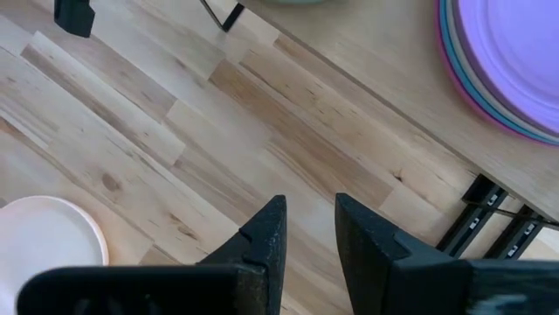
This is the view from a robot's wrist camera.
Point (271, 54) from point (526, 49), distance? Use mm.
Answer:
About 278 mm
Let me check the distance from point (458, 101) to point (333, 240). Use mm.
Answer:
About 230 mm
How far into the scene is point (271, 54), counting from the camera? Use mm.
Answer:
About 384 mm
